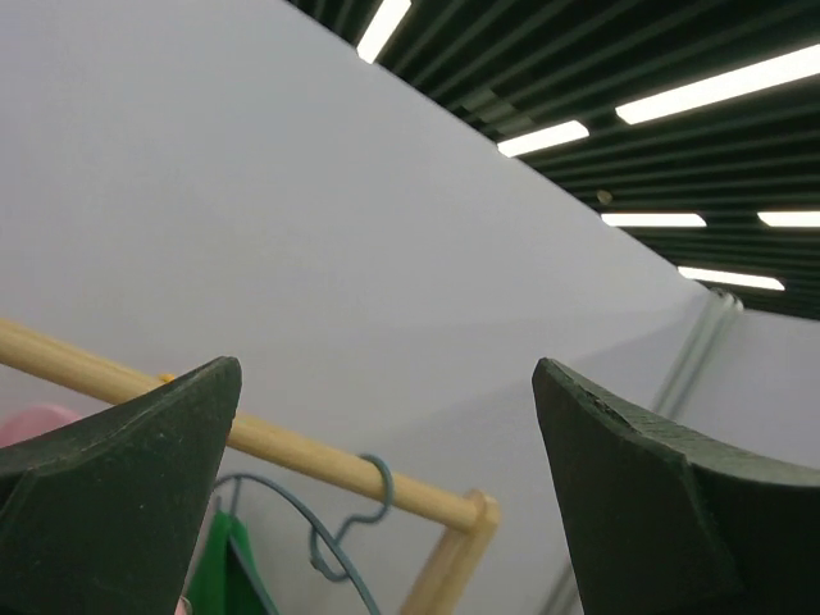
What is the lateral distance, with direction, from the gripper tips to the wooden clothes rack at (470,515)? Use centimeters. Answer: It's 7 centimetres to the right.
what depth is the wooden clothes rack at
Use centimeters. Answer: I'd estimate 45 centimetres.
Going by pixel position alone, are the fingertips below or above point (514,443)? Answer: The fingertips appear above point (514,443) in the 2D image.
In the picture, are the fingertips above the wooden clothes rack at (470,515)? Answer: Yes.
